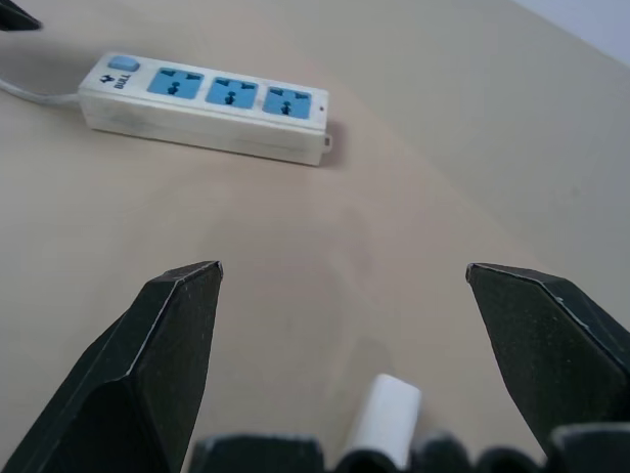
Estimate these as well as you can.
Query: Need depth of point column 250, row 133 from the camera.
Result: 29.6cm
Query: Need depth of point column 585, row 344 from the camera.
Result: 6.4cm
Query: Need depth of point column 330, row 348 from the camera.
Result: 22.5cm
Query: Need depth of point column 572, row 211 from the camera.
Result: 34.1cm
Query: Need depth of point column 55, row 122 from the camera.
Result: 29.5cm
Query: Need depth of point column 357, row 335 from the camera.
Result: 23.3cm
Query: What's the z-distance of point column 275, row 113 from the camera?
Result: 29.5cm
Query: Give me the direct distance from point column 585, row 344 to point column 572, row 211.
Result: 33.0cm
